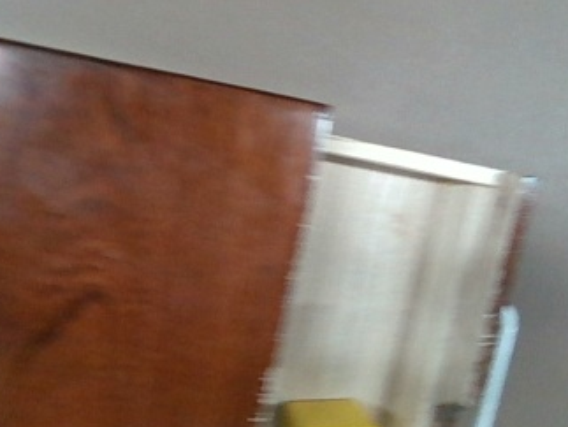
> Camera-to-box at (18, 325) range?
The depth is 0.337 meters.
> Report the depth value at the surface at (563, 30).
Estimated at 0.593 meters.
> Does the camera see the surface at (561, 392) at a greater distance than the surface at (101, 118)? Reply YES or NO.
YES
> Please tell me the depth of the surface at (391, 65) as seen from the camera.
0.571 meters from the camera.
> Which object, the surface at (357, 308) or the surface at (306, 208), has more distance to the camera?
The surface at (357, 308) sits farther back.
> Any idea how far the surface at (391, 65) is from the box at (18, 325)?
Approximately 0.369 meters.
